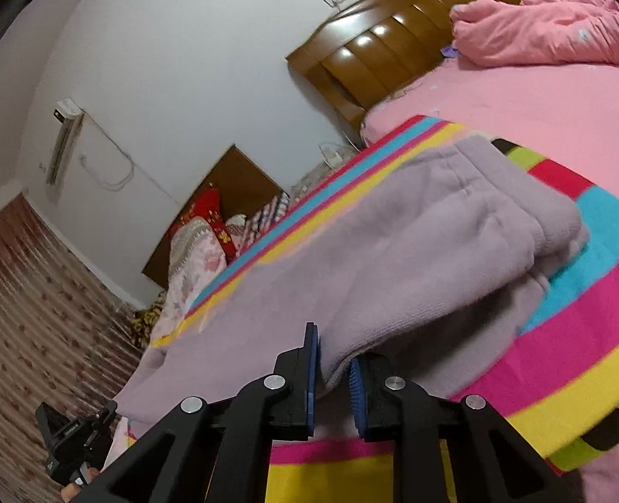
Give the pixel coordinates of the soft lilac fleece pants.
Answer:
(408,257)

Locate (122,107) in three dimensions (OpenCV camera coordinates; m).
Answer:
(-1.335, -1.038, 1.314)

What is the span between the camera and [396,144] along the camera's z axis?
1.510 ft

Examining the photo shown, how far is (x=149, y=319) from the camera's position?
182.9cm

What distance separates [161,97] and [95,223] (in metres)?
1.259

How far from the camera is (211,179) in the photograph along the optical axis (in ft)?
5.361

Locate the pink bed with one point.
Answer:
[536, 99]

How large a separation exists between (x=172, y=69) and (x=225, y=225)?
1137 mm

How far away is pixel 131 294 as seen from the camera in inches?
86.03

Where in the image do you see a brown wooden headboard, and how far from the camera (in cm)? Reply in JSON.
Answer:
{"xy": [365, 52], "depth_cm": 111.6}

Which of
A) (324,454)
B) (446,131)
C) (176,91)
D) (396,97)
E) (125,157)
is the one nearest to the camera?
(324,454)

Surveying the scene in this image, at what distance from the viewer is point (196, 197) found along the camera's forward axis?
5.557 ft

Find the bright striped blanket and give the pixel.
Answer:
(587,309)

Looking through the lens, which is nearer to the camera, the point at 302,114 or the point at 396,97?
the point at 396,97

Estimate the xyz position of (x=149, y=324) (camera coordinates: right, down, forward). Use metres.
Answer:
(-1.299, 0.567, 1.801)

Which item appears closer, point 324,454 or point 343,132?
point 324,454

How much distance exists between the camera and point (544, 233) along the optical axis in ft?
0.378

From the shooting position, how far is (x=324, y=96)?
1318mm

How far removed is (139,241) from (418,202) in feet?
7.442

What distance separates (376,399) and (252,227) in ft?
5.102

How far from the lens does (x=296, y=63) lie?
1.219 meters
